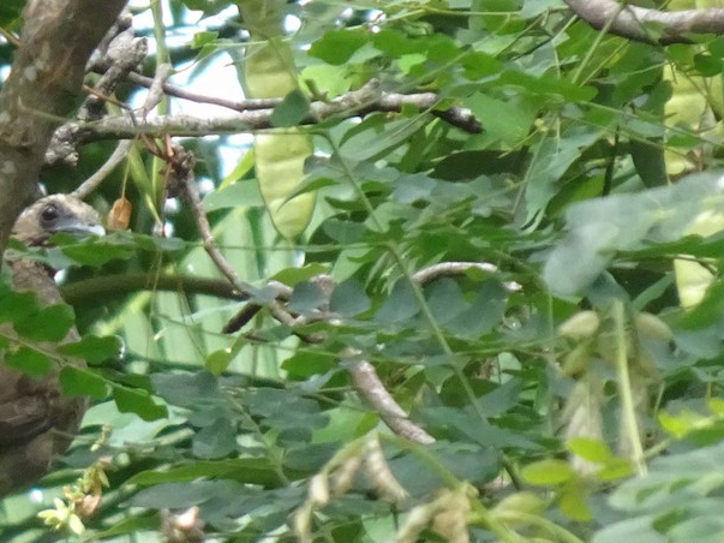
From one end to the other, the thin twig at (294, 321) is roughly 1.0 feet.
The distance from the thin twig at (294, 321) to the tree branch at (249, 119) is 0.8 feet.
